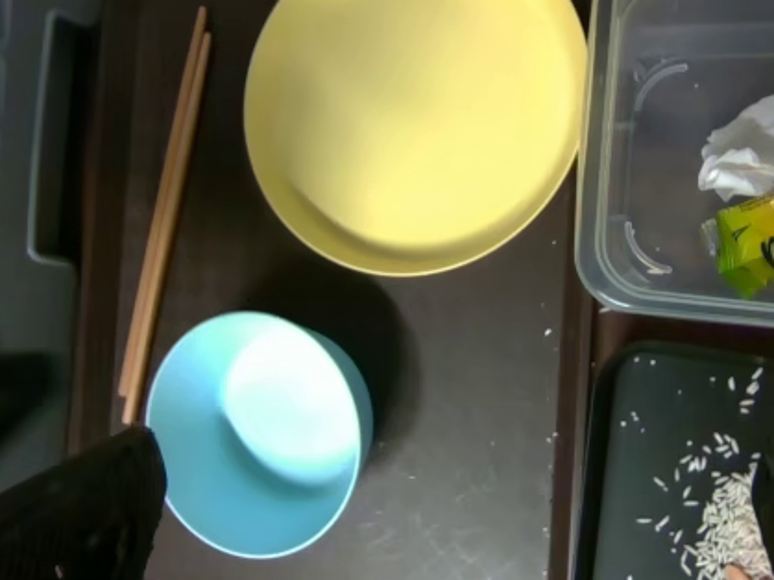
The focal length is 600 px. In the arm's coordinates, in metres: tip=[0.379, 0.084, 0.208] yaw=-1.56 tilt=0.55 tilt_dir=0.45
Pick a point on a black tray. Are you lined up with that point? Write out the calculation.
Black tray: pixel (684, 405)
Going straight down, the gripper lands at: (560, 359)
Error right in the picture ≈ 0.059 m
Error up in the picture ≈ -0.020 m
Picture right, in the arm's axes = (cos(yaw), sin(yaw)) = (cos(-1.56), sin(-1.56)) = (0.011, -1.000)
Picture up, in the arm's axes = (-sin(yaw), cos(yaw)) = (1.000, 0.011)
Move = error right × picture right + error up × picture up = 0.059 × (0.011, -1.000) + (-0.020) × (1.000, 0.011) = (-0.019, -0.059) m
Goal = tip + move = (0.379, 0.084) + (-0.019, -0.059) = (0.360, 0.025) m
Length of the move = √((-0.019)² + (-0.059)²) = 0.062 m
Lined up (within 0.02 m)? 0.062 ≥ 0.02, so no
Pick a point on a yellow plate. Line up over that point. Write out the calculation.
Yellow plate: pixel (412, 102)
Going straight down, the gripper lands at: (560, 359)
Error right in the picture ≈ -0.078 m
Error up in the picture ≈ 0.136 m
Picture right, in the arm's axes = (cos(yaw), sin(yaw)) = (cos(-1.56), sin(-1.56)) = (0.011, -1.000)
Picture up, in the arm's axes = (-sin(yaw), cos(yaw)) = (1.000, 0.011)
Move = error right × picture right + error up × picture up = -0.078 × (0.011, -1.000) + 0.136 × (1.000, 0.011) = (0.135, 0.079) m
Goal = tip + move = (0.379, 0.084) + (0.135, 0.079) = (0.514, 0.163) m
Length of the move = √(0.135² + 0.079²) = 0.156 m
Lined up already (within 0.02 m)? 0.156 ≥ 0.02, so no
